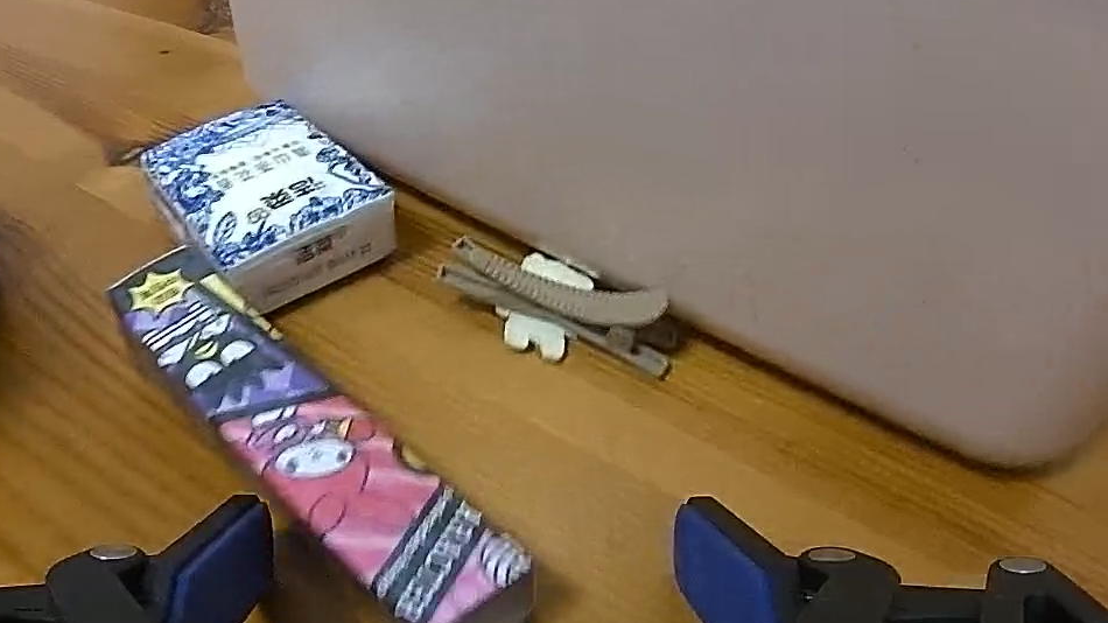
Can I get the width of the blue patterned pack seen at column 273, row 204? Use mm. 51
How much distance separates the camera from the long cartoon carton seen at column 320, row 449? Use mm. 153
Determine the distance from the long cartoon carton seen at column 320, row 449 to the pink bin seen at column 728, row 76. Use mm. 100
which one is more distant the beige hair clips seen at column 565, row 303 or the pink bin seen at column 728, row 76 beige hair clips
